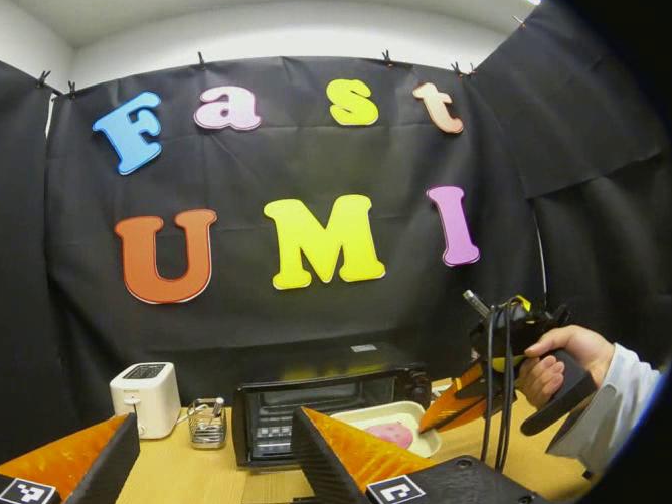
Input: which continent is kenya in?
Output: kenya is in africa.
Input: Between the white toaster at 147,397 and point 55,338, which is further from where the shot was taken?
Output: Point 55,338 is farther.
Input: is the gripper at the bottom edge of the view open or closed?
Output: it's open
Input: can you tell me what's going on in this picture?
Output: someone is using a hand-held gripper near a tray with a pink item on a wooden table, with kitchen appliances and a black backdrop of colorful letters behind it.
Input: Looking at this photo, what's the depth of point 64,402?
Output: About 60.3 centimetres.
